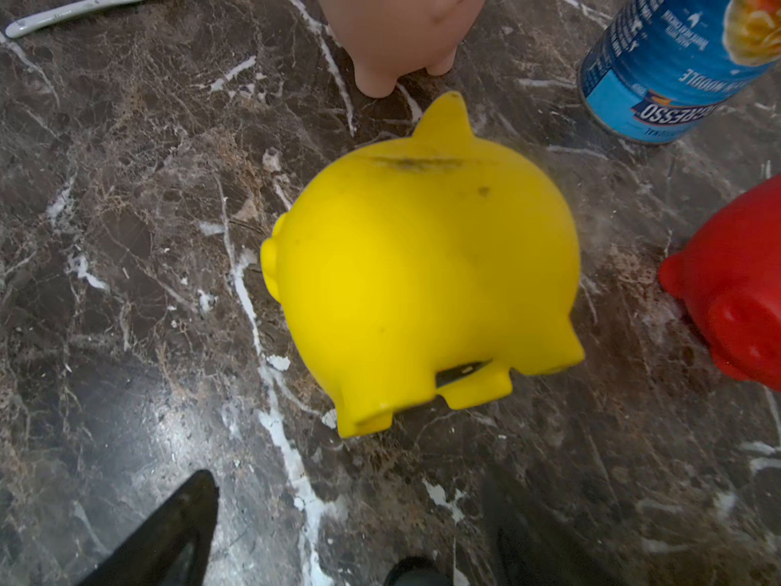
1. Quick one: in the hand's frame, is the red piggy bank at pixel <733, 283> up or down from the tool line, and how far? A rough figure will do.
up 27 mm
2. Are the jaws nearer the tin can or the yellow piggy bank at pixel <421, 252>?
the yellow piggy bank
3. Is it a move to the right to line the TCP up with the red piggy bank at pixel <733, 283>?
yep
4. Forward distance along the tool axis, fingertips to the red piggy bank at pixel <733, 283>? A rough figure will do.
approx. 73 mm
